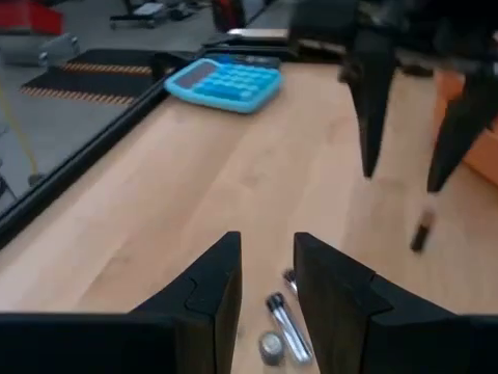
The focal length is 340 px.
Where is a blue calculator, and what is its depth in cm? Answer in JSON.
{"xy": [233, 87], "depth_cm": 47.3}
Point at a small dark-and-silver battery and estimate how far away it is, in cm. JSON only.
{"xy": [271, 342], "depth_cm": 22.3}
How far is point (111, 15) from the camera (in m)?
4.506
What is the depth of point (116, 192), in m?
0.364
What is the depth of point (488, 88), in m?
0.196
